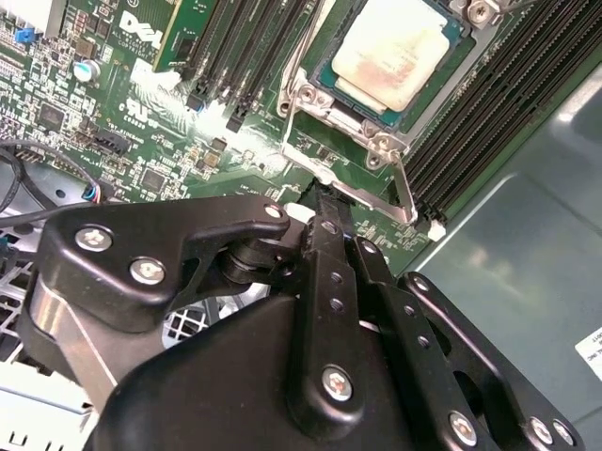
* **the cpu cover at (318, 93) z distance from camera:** 7.2 inches.
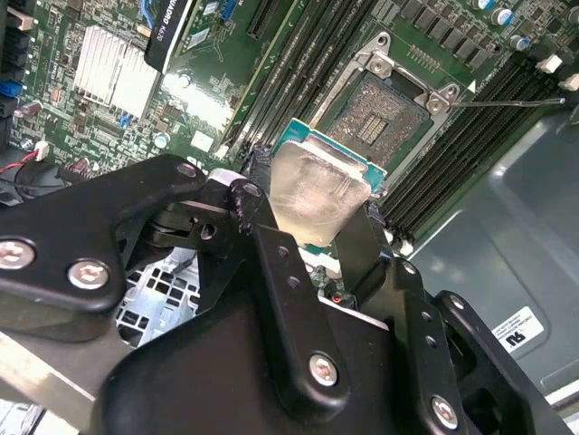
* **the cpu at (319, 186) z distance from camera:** 5.7 inches.
